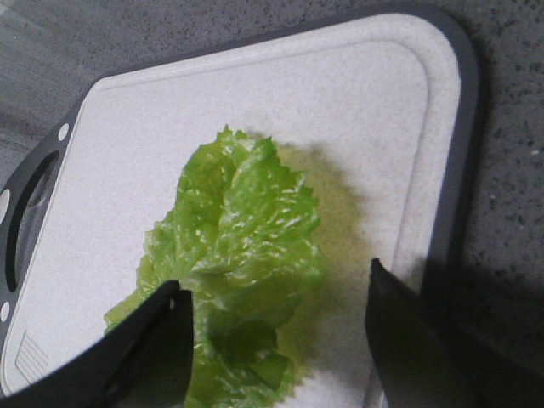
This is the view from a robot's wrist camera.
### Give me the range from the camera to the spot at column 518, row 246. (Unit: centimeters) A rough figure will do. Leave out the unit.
12

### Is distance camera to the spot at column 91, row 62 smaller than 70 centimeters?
yes

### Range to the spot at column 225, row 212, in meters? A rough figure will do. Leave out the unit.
0.16

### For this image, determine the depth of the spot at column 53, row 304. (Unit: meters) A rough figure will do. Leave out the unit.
0.27

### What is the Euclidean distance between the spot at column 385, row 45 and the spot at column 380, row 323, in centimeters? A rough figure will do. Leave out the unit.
10

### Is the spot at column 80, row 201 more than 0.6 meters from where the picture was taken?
no

